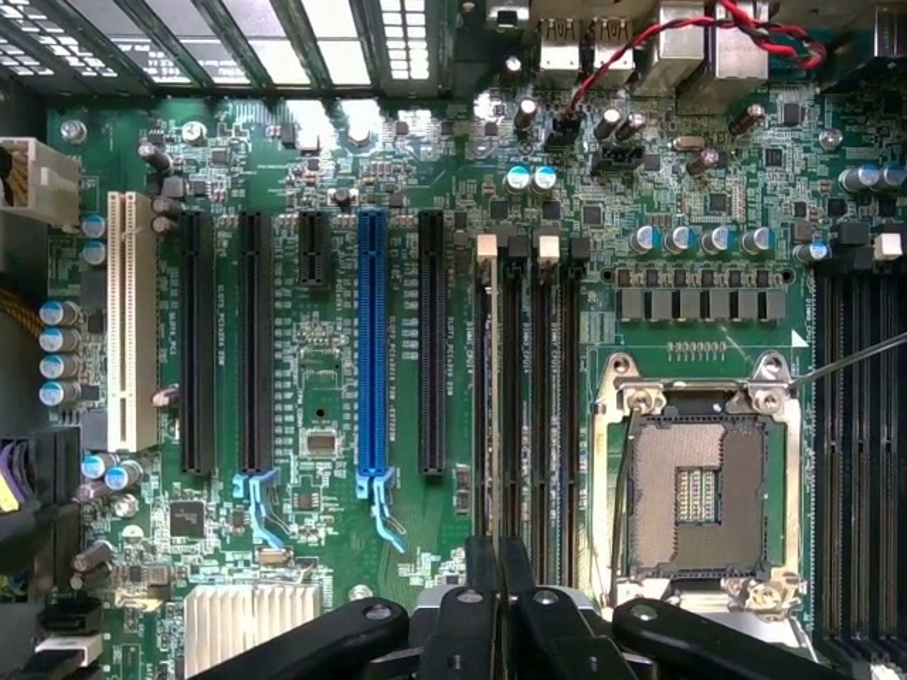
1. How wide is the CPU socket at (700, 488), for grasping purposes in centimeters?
About 4.8 cm
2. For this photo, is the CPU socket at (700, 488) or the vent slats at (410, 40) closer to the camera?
The vent slats
